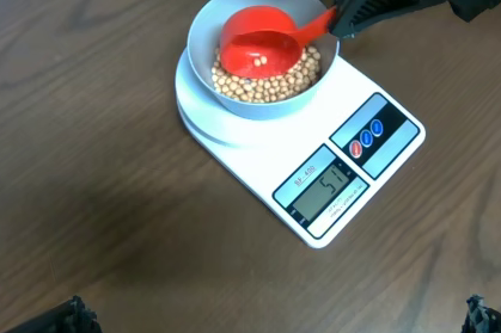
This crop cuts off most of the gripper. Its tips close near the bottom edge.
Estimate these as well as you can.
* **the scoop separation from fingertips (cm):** 25
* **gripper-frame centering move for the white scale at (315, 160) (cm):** right by 3 and down by 5
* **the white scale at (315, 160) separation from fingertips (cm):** 25
